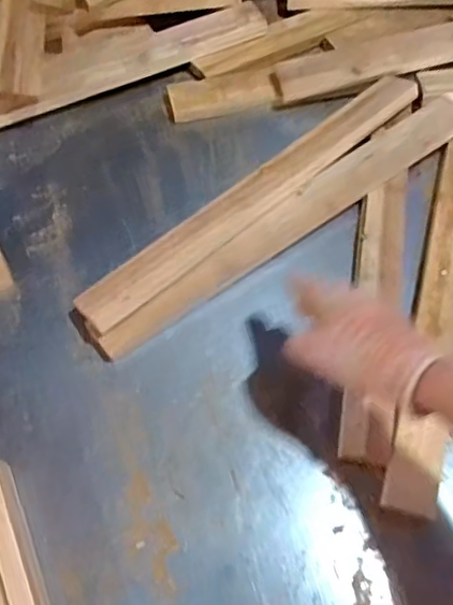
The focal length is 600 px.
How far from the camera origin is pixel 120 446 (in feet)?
1.962

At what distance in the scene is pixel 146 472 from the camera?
0.585 meters

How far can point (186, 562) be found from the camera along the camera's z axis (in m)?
0.546

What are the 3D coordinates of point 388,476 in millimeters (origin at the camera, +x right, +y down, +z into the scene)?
(159, 171, 577)

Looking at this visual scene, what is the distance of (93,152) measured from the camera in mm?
777

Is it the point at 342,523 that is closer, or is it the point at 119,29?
the point at 342,523

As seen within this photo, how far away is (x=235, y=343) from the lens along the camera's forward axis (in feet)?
2.115

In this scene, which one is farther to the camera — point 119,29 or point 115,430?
point 119,29

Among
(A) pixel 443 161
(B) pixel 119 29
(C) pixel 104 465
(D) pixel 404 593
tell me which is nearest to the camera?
(D) pixel 404 593

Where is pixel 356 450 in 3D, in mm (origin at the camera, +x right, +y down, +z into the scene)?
(129, 147, 586)

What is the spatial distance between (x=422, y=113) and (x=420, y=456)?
445mm

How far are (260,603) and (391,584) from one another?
121 mm

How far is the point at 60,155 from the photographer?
0.774m

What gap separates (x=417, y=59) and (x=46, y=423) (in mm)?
652

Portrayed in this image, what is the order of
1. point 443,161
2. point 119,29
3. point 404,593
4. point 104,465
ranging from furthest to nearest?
point 119,29
point 443,161
point 104,465
point 404,593

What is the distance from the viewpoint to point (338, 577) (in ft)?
1.768

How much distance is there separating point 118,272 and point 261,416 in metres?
0.214

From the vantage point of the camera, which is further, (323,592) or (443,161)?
(443,161)

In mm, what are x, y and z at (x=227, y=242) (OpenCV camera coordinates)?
(1, -66, 669)

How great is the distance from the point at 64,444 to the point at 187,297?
19.2 cm

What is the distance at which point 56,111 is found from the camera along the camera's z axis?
80.6 cm

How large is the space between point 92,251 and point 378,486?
1.333 feet

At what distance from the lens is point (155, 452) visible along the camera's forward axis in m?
0.594
